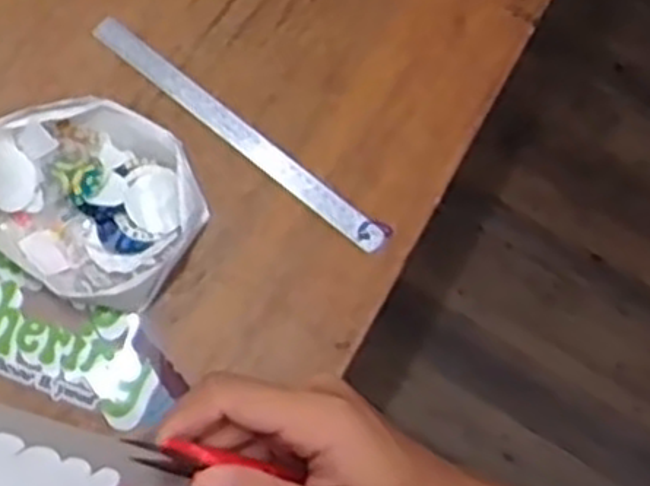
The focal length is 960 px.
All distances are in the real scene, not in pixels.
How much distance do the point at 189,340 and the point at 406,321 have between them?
0.958m

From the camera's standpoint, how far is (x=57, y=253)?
81.7cm

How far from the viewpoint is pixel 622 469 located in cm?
171.1

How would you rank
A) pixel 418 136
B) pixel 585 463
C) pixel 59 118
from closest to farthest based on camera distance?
pixel 59 118 → pixel 418 136 → pixel 585 463

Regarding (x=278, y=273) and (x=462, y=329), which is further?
(x=462, y=329)

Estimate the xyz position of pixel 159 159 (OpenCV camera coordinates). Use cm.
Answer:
(-14.6, -7.4, 84.3)

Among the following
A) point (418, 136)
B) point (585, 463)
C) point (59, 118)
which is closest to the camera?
point (59, 118)

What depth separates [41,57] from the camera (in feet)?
2.893

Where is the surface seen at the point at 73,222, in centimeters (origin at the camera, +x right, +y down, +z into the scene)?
(-22.1, -1.8, 83.0)

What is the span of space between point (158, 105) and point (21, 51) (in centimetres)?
14.1

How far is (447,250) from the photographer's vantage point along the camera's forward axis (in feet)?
5.746

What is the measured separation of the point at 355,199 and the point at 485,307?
2.920ft

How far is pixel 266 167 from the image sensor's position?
0.889 m

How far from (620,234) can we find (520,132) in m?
0.254

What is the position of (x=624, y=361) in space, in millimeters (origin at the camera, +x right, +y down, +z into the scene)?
(506, 200, 1732)

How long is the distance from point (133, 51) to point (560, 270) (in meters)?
1.086

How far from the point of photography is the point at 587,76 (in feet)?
6.245

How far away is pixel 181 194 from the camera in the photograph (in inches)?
32.27

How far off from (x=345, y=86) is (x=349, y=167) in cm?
8.1

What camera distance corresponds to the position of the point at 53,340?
0.803 metres

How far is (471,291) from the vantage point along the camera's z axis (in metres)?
1.739

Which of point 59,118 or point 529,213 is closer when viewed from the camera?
point 59,118

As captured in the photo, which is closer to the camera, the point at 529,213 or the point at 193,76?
the point at 193,76
